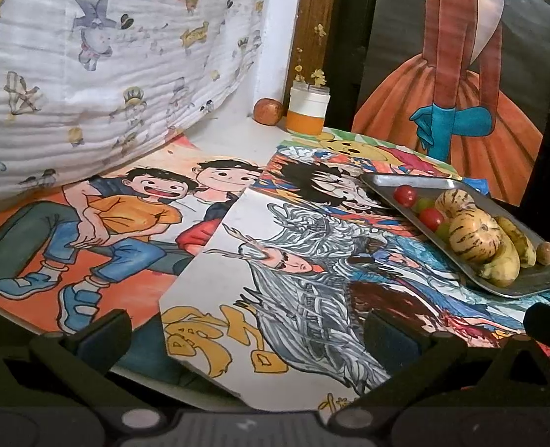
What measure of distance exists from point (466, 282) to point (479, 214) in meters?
0.064

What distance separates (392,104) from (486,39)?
0.359 meters

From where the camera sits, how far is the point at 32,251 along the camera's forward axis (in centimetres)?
19.9

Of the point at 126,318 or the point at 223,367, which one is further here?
the point at 223,367

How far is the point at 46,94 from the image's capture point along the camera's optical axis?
0.206 metres

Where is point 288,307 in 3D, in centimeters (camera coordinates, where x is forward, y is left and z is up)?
(20.9, -0.8, -4.9)

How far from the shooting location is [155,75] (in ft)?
1.091

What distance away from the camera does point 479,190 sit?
1.789 ft

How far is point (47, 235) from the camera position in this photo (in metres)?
0.220

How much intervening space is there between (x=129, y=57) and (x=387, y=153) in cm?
56.5

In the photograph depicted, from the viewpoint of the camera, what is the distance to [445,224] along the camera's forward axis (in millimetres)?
353

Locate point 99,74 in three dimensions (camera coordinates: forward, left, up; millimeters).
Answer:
(252, 139, 120)

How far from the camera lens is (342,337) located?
18.9cm

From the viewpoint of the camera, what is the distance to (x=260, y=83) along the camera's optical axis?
2.626ft

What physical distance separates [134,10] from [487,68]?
3.161ft

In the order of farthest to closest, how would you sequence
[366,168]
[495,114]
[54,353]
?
[495,114] → [366,168] → [54,353]

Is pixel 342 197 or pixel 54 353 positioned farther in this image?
pixel 342 197

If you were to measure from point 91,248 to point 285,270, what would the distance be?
0.135m

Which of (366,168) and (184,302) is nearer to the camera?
(184,302)

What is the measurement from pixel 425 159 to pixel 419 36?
0.391 meters

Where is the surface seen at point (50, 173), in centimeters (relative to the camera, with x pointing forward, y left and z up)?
(24.0, 17.1, 3.9)

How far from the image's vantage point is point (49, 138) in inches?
8.79

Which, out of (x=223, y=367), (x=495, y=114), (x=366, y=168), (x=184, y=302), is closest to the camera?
(x=223, y=367)
